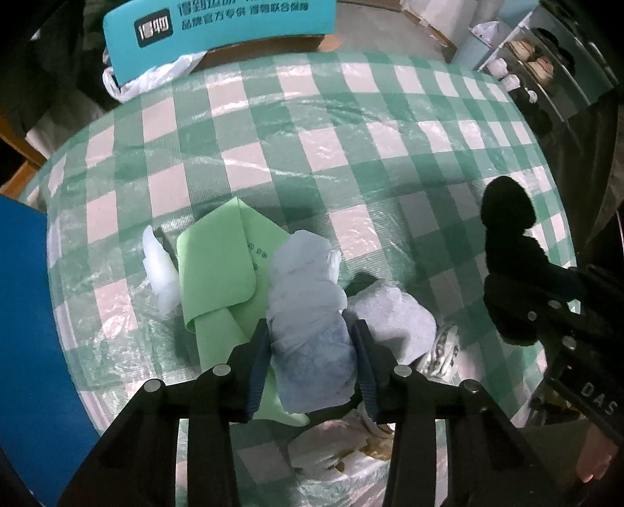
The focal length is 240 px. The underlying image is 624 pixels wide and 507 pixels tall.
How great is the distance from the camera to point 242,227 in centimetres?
14.4

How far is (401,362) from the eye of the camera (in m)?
0.118

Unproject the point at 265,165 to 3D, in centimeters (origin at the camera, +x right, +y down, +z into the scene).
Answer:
(-3.2, -6.9, 15.7)

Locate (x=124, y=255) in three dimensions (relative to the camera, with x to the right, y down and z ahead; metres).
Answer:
(-0.127, -0.005, 0.127)

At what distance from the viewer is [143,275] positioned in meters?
0.130

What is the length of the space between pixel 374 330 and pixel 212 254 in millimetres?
102

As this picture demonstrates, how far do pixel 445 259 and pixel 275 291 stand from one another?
0.465 feet

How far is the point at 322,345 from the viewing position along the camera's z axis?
95 millimetres

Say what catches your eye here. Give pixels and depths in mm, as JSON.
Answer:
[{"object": "crumpled pale blue cloth", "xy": [308, 312], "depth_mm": 105}]

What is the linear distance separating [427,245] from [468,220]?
0.058 m

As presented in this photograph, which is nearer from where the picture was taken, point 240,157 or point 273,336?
point 273,336

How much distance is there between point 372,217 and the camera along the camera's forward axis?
0.552ft

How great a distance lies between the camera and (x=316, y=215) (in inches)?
6.35

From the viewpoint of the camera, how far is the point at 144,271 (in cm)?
13.0

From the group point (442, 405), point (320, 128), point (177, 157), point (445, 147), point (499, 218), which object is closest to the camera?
point (442, 405)

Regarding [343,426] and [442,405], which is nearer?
[442,405]

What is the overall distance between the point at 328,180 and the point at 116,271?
0.541 feet

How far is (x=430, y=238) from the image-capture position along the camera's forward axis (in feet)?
0.571
